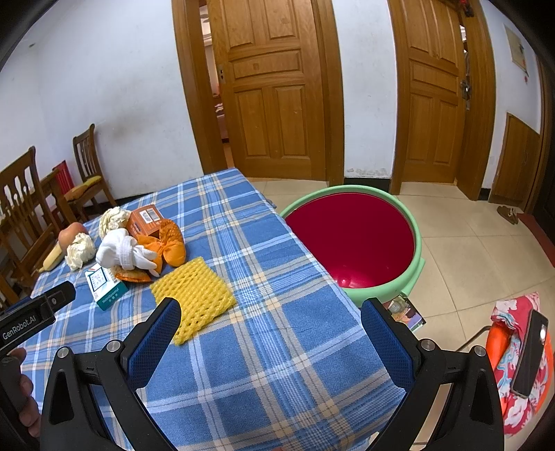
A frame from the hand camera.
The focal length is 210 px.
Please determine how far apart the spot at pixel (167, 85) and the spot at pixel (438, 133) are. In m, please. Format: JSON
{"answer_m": 2.077}
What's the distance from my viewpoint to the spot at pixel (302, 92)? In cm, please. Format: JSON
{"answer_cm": 122.1}
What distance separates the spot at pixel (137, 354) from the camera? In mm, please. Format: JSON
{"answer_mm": 61}
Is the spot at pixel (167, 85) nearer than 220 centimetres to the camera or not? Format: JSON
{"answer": true}
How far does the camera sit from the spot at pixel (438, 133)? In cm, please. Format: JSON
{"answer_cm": 121.5}
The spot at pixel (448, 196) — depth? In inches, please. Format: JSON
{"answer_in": 51.6}
